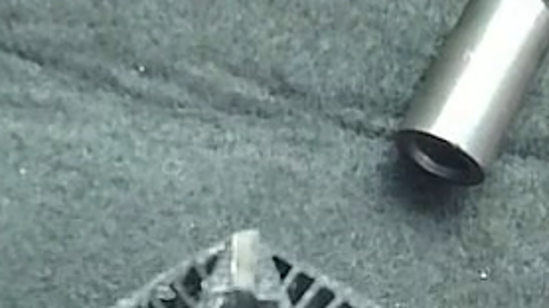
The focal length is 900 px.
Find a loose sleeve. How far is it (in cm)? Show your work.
Pixel: (474, 83)
Endpoints: (433, 58), (521, 102)
Span in pixels = √((521 − 433)² + (102 − 58)²) = 98 px
Physical span ≈ 1.7 cm
Depth = focal length × physical span ÷ span in pixels = 900 × 1.7 ÷ 98 = 15.6 cm
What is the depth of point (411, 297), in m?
0.156
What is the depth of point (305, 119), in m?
0.163
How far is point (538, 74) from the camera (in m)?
0.176
